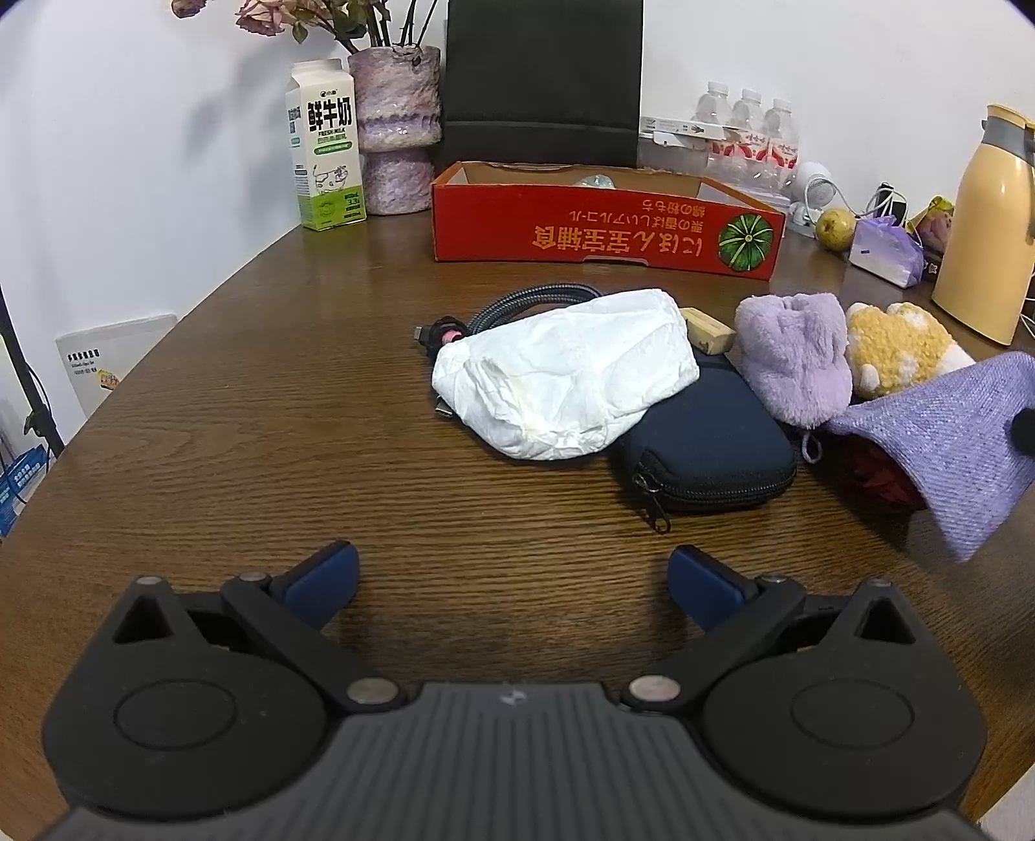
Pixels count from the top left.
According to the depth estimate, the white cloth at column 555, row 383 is 20 centimeters from the camera.
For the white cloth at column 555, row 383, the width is 10 centimeters.
